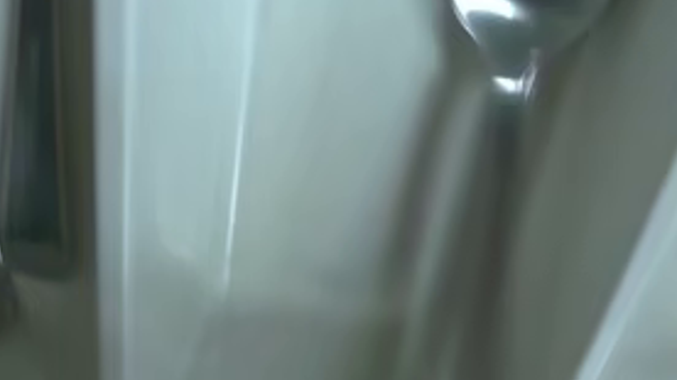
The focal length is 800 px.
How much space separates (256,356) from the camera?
0.774 feet

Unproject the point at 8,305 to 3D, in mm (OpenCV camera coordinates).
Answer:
(-92, 32, 234)

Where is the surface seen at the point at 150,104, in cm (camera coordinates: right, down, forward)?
(-3.5, -1.6, 15.7)

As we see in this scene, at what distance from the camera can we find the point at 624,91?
170 millimetres

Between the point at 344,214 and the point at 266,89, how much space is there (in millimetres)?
40

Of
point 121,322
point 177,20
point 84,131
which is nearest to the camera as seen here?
point 177,20

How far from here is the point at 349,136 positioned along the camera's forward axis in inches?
7.88

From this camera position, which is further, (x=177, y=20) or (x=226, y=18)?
(x=226, y=18)

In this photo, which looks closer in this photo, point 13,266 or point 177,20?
point 177,20

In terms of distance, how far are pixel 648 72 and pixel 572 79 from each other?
0.067 feet

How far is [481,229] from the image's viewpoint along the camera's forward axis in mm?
203

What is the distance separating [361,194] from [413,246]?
2.0 cm

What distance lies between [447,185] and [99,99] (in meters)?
0.089

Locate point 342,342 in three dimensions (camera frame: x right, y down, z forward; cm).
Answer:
(0.2, 4.5, 23.5)

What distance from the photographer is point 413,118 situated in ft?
0.634

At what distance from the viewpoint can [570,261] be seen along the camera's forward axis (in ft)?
0.620

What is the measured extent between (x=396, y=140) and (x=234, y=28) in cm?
4.8

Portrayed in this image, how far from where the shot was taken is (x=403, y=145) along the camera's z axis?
199 millimetres

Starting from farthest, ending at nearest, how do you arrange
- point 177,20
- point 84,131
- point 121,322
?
point 84,131 > point 121,322 > point 177,20

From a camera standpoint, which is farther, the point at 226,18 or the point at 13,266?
the point at 13,266

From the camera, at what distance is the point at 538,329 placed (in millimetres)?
196

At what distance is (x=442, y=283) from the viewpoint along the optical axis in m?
0.214

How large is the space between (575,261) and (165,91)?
10.2 centimetres
